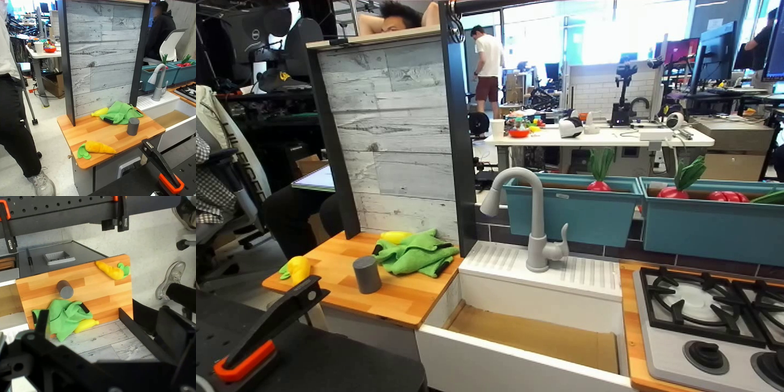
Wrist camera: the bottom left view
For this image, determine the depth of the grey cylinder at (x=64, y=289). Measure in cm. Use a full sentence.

The camera sees the grey cylinder at (x=64, y=289) at a depth of 61.1 cm.

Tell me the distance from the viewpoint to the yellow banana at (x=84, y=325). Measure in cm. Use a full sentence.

In camera coordinates, the yellow banana at (x=84, y=325) has a depth of 71.9 cm.

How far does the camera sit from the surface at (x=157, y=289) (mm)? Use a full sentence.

Seen from the camera, the surface at (x=157, y=289) lies at a depth of 1446 mm.

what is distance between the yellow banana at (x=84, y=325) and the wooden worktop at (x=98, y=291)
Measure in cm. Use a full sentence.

The direct distance between the yellow banana at (x=84, y=325) and the wooden worktop at (x=98, y=291) works out to 13.3 cm.

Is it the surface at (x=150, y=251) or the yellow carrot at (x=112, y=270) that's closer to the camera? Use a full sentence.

Of the surface at (x=150, y=251) and the yellow carrot at (x=112, y=270), the one in front from the camera's view is the yellow carrot at (x=112, y=270).

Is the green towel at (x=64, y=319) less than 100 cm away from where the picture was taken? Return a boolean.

true

